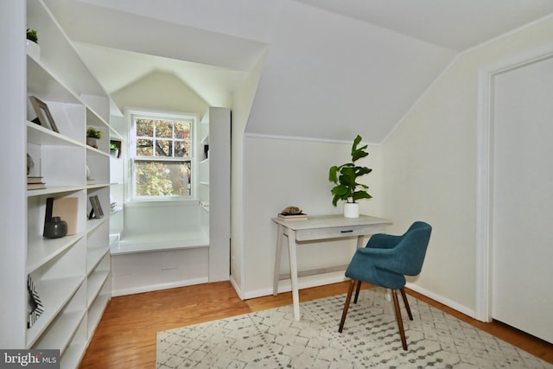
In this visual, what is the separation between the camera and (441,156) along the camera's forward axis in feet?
8.39

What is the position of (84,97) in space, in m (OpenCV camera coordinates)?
(-1.70, -0.77, 2.24)

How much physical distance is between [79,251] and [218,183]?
1523mm

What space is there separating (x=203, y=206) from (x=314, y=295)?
1856 millimetres

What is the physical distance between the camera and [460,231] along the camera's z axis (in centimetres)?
240

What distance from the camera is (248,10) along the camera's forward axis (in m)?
1.70

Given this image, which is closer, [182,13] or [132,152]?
[182,13]

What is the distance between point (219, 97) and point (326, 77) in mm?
1713

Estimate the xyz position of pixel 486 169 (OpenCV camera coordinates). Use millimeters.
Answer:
(1825, -128, 2203)

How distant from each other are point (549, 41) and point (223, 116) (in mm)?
2891

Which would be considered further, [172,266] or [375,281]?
[172,266]

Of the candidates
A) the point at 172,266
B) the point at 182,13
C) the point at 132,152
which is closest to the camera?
the point at 182,13

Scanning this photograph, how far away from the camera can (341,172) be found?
2.70 m

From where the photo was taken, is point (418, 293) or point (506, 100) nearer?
point (506, 100)

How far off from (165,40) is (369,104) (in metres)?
2.02

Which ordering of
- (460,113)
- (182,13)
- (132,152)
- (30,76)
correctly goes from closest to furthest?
(30,76) → (182,13) → (460,113) → (132,152)

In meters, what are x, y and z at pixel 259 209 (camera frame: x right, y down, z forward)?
(-0.18, 0.27, 2.69)

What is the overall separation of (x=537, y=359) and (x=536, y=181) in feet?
4.13

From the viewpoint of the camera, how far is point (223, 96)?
3330mm

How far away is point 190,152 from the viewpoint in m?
3.93

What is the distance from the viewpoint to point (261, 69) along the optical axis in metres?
2.11

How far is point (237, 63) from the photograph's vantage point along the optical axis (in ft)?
7.44

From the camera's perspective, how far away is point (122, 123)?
11.5 ft
